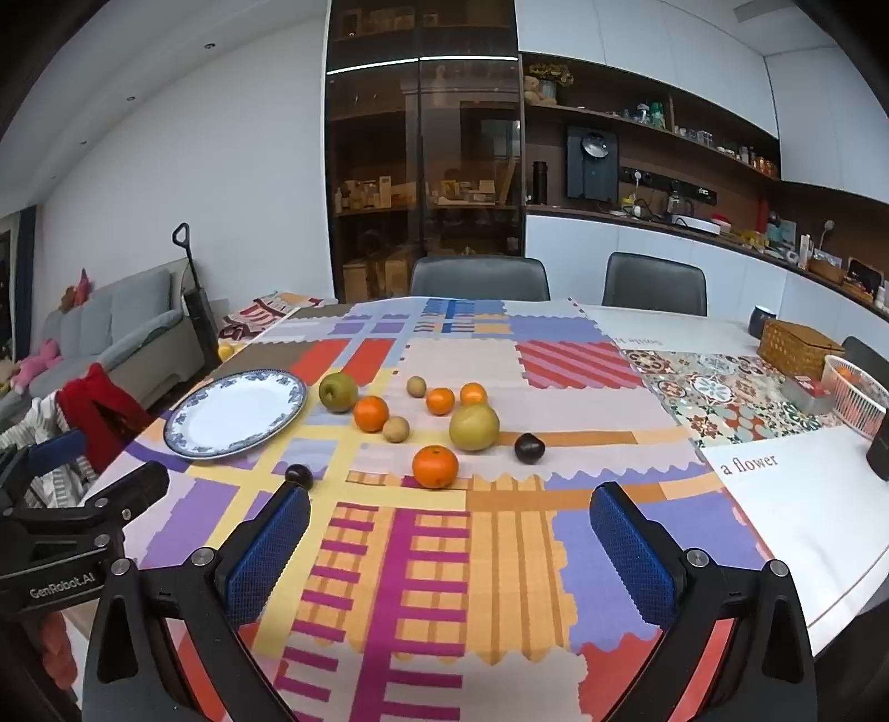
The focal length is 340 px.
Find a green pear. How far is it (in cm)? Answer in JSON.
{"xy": [338, 389], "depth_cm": 38.7}
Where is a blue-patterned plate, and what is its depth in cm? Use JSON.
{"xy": [242, 410], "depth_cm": 40.5}
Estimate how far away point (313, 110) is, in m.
1.28
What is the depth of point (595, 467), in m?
0.32
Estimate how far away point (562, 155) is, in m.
1.36
